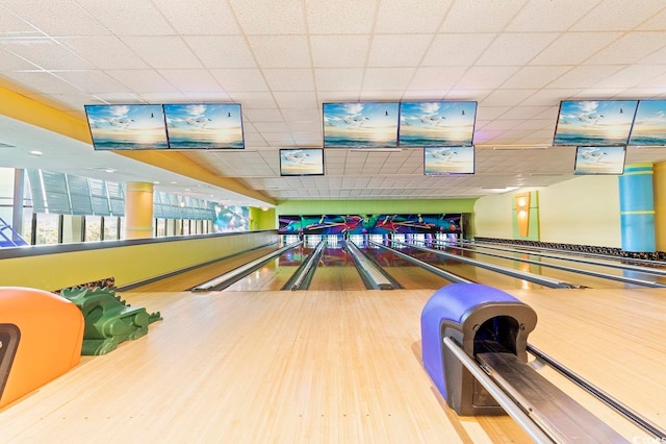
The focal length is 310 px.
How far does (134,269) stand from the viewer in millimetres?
5293

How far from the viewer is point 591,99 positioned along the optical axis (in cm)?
379

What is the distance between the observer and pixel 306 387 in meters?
1.91

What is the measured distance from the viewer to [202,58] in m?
2.83

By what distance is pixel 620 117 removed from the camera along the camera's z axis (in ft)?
12.7

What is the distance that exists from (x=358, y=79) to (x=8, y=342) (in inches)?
130

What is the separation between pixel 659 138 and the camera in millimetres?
4055

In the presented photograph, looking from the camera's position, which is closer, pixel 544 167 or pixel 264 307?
pixel 264 307

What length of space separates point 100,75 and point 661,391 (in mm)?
5036

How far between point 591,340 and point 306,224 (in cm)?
1547

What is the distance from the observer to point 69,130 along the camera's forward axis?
158 inches

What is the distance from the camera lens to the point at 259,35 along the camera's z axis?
2.49m

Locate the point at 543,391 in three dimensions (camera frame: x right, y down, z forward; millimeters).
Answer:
(915, 735, 1362)

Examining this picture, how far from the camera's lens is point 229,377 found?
2043 millimetres

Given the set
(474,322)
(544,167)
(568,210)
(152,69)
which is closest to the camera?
(474,322)

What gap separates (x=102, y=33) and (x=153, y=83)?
34.2 inches

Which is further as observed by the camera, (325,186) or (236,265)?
(325,186)

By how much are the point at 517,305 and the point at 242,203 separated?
46.9 feet

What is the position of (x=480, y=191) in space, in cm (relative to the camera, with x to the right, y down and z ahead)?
(629, -131, 1341)

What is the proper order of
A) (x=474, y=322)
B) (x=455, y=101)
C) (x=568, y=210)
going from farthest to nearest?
(x=568, y=210) → (x=455, y=101) → (x=474, y=322)

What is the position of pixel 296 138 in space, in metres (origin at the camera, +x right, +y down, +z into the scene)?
(-0.61, -1.39, 5.19)

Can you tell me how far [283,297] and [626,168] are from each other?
872cm

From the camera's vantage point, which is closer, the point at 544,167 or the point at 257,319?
the point at 257,319
